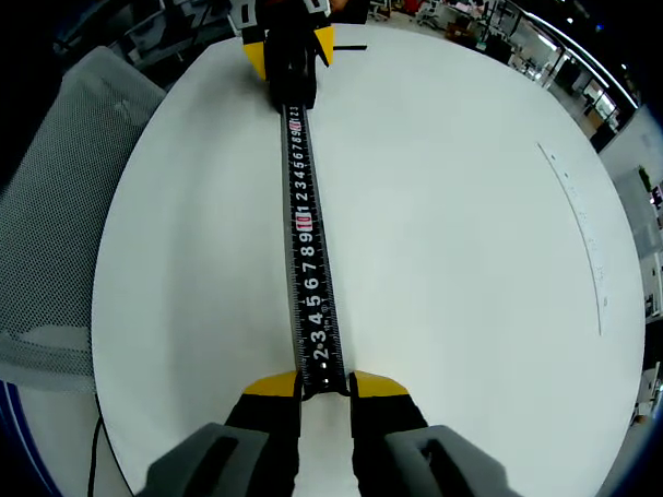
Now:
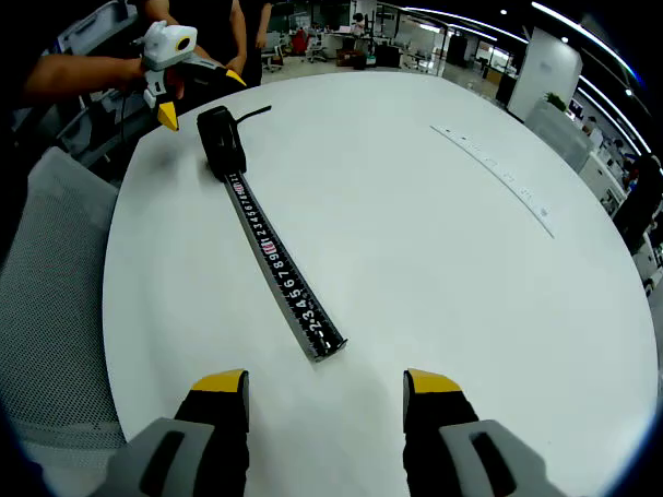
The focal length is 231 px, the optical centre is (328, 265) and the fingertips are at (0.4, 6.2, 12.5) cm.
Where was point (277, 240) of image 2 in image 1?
[318, 216]
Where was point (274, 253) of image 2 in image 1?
[308, 233]
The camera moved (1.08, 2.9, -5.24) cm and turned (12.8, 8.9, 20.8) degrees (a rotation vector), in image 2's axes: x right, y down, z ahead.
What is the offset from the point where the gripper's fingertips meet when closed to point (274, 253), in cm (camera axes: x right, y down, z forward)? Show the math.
Match in image 1: (308, 233)
Lens distortion: small
With the camera's turn undone = (308, 233) rotated by (-12.8, -8.9, -20.8) degrees = (271, 300)
Shift in y = 300 - 253 = 47 px
Pixels from centre = 300 - 265 = 35 px
Depth = (focal length * move down - pixels from centre * move ahead) / shift = (231 * 2.9 - 35 * (-5.24)) / 47 = (669.9 - (-183.4)) / 47 = 853.3 / 47 = 18.2 cm
Right of the camera = (x - centre x) * depth / focal length = (274 - 328) * 18.2 / 231 = -4.3 cm
Down from the camera = (y - centre y) * depth / focal length = (253 - 265) * 18.2 / 231 = -0.9 cm
From the fingertips = (right, down, depth) - fingertips = (-4.3, -0.9, 18.2) - (0.4, 6.2, 12.5) = (-4.7, -7.1, 5.7) cm
Between the fingers? no
